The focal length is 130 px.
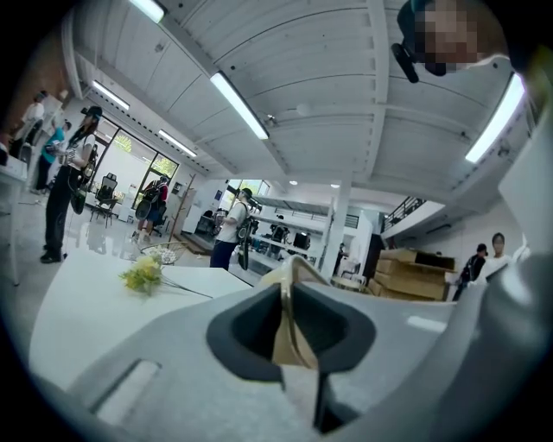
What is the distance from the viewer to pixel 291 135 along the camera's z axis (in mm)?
2137

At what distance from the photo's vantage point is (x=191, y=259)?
2662 mm

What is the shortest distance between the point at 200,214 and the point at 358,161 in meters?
5.21

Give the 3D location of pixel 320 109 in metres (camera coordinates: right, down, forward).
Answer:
(0.554, -1.559, 1.450)

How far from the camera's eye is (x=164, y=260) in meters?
1.05

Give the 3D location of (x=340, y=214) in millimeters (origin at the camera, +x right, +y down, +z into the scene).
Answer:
(1157, -123, 2440)

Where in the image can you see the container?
(284, 332)

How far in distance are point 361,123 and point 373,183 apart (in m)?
1.31

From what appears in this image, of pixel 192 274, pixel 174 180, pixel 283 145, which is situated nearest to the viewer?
pixel 192 274

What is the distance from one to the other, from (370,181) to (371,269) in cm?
291.9

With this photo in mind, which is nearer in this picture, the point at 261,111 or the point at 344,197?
the point at 261,111

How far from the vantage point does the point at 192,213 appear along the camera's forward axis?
4.26 m

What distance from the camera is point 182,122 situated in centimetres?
215.9

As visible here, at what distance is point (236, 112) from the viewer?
183.9cm

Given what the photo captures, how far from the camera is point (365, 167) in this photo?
227.2cm

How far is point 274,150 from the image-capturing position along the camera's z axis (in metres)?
2.59

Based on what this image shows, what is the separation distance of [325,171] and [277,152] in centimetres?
116.7

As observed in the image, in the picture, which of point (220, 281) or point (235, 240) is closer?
point (220, 281)
